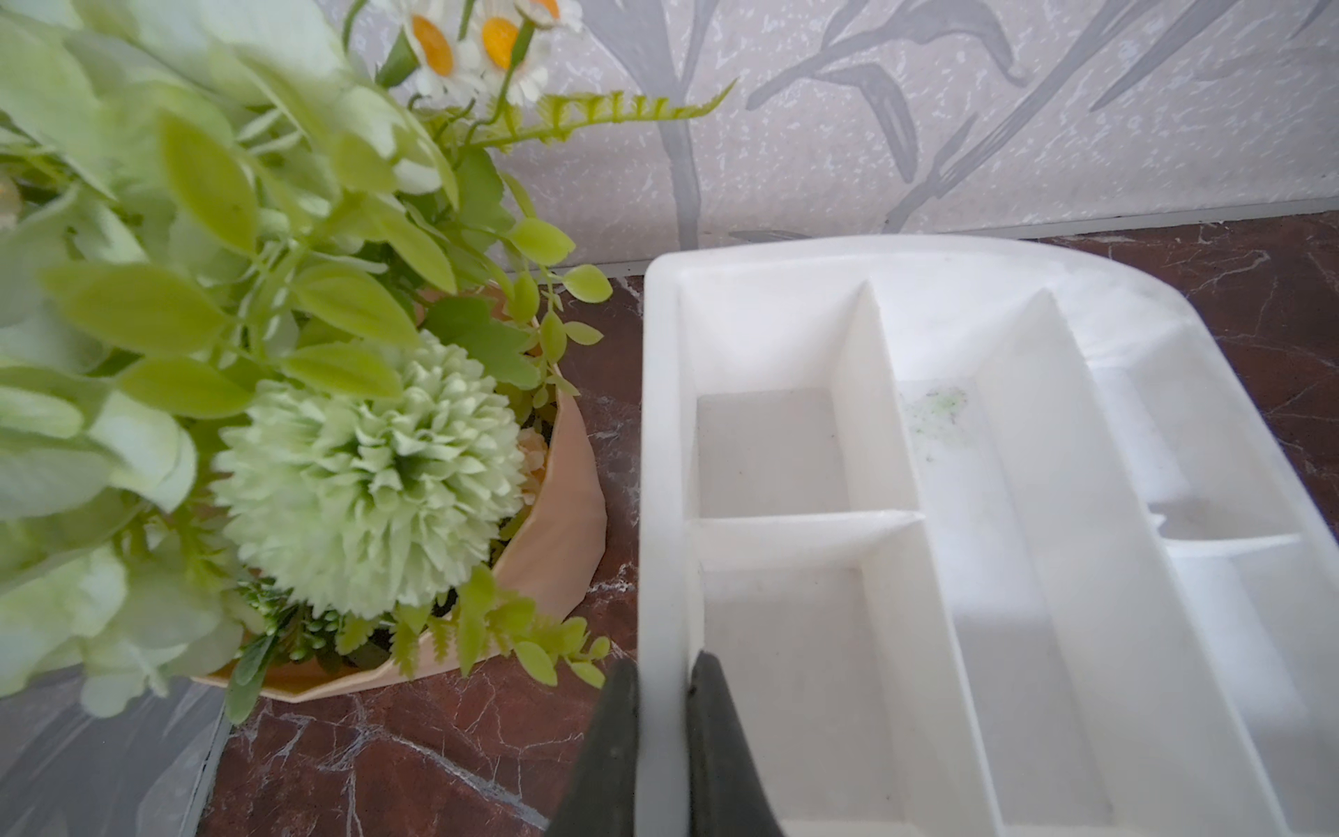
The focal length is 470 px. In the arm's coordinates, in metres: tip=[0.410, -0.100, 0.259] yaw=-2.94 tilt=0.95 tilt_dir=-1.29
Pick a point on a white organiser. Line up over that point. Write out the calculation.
White organiser: pixel (660, 436)
Spot straight below the gripper: (667, 681)
Offset right in the picture ≈ -0.001 m
Offset up in the picture ≈ 0.046 m
Picture right, in the arm's axes = (cos(yaw), sin(yaw)) = (cos(-2.94), sin(-2.94)) = (-0.980, -0.200)
Picture up, in the arm's axes = (-sin(yaw), cos(yaw)) = (0.200, -0.980)
Move = offset right × picture right + offset up × picture up = -0.001 × (-0.980, -0.200) + 0.046 × (0.200, -0.980) = (0.010, -0.045) m
Target = tip + move = (0.410, -0.100) + (0.010, -0.045) = (0.420, -0.145) m
Distance to move = √(0.010² + (-0.045)²) = 0.046 m
Lined up to begin with (within 0.02 m)? 0.046 ≥ 0.02, so no
